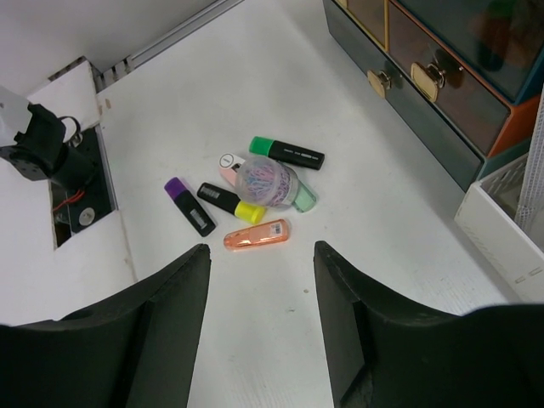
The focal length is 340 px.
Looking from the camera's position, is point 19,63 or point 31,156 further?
point 19,63

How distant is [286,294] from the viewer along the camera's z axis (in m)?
0.386

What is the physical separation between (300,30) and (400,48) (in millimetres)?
258

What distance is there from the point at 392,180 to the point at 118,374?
1.258ft

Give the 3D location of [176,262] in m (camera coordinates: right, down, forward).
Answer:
(-0.035, 0.020, 0.119)

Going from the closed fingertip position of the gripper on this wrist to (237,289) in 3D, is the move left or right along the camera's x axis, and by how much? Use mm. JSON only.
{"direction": "left", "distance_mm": 39}

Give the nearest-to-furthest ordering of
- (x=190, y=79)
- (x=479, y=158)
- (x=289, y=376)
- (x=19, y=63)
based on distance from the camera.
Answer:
(x=479, y=158), (x=289, y=376), (x=190, y=79), (x=19, y=63)

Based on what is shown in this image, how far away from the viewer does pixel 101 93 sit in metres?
0.645

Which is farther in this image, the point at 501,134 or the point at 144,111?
the point at 144,111

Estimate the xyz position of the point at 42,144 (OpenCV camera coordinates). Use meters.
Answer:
(-0.313, -0.083, 0.449)

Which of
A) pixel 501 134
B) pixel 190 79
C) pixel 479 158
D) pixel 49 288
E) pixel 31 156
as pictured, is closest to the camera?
pixel 501 134

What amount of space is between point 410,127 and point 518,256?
19.8cm

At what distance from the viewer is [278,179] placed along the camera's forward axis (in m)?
0.382

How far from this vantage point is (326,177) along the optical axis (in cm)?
42.8

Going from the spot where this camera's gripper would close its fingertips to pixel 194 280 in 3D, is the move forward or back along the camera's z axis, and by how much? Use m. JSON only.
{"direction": "back", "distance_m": 0.033}

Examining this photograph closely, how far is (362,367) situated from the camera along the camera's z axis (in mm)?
68

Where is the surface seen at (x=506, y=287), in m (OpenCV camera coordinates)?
(0.226, 0.079, 0.322)

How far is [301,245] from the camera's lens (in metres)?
0.404

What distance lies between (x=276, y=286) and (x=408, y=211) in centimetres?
17.4

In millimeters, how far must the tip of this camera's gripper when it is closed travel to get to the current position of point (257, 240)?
263

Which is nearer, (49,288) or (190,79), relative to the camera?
(49,288)

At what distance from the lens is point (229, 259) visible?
425 millimetres

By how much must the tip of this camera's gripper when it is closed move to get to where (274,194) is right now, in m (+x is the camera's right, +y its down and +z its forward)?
(0.007, -0.033, 0.235)

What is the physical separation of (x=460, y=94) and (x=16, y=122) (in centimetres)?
49.8

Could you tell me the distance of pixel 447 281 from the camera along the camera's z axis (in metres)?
0.341

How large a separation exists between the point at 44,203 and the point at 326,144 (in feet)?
1.605

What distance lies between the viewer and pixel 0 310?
20.09 inches
